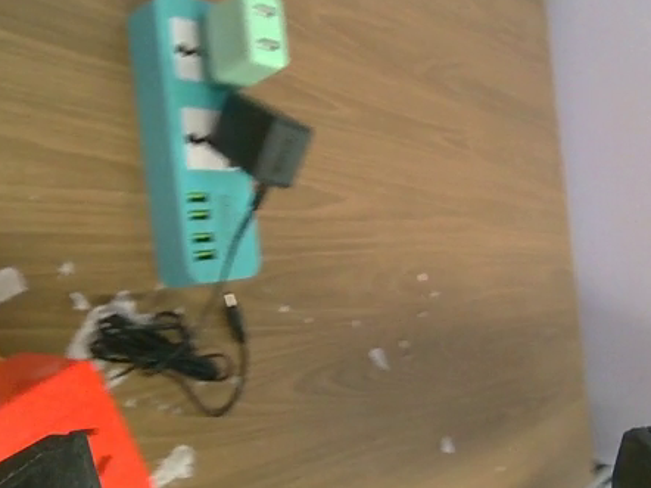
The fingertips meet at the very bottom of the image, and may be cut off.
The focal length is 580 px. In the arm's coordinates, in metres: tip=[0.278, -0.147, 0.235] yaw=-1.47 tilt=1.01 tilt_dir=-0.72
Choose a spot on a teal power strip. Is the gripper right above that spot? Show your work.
Teal power strip: at (199, 196)
Spot straight below the gripper: (37, 417)
Error right in the image ≈ 0.098 m
Error up in the image ≈ 0.104 m
Image right, in the arm's axes = (cos(yaw), sin(yaw)) = (cos(-1.47), sin(-1.47)) = (0.101, -0.995)
Image up, in the arm's axes = (-sin(yaw), cos(yaw)) = (0.995, 0.101)
Move = error right · image right + error up · image up = 0.098 · (0.101, -0.995) + 0.104 · (0.995, 0.101) = (0.113, -0.087) m
Goal = tip + move = (0.278, -0.147) + (0.113, -0.087) = (0.391, -0.234) m
Length of the move = √(0.113² + (-0.087)²) = 0.143 m
Lined up (within 0.02 m)? 0.143 ≥ 0.02, so no
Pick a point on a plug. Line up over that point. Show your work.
Plug: at (261, 140)
Spot straight below the gripper: (37, 417)
Error right in the image ≈ 0.099 m
Error up in the image ≈ 0.123 m
Image right, in the arm's axes = (cos(yaw), sin(yaw)) = (cos(-1.47), sin(-1.47)) = (0.101, -0.995)
Image up, in the arm's axes = (-sin(yaw), cos(yaw)) = (0.995, 0.101)
Move = error right · image right + error up · image up = 0.099 · (0.101, -0.995) + 0.123 · (0.995, 0.101) = (0.132, -0.086) m
Goal = tip + move = (0.278, -0.147) + (0.132, -0.086) = (0.410, -0.233) m
Length of the move = √(0.132² + (-0.086)²) = 0.158 m
Lined up to begin with (within 0.02 m)? 0.158 ≥ 0.02, so no
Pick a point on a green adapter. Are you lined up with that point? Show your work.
Green adapter: at (245, 27)
Spot straight below the gripper: (37, 417)
Error right in the image ≈ 0.090 m
Error up in the image ≈ 0.181 m
Image right, in the arm's axes = (cos(yaw), sin(yaw)) = (cos(-1.47), sin(-1.47)) = (0.101, -0.995)
Image up, in the arm's axes = (-sin(yaw), cos(yaw)) = (0.995, 0.101)
Move = error right · image right + error up · image up = 0.090 · (0.101, -0.995) + 0.181 · (0.995, 0.101) = (0.189, -0.071) m
Goal = tip + move = (0.278, -0.147) + (0.189, -0.071) = (0.467, -0.218) m
Length of the move = √(0.189² + (-0.071)²) = 0.202 m
Lined up (within 0.02 m)? 0.202 ≥ 0.02, so no
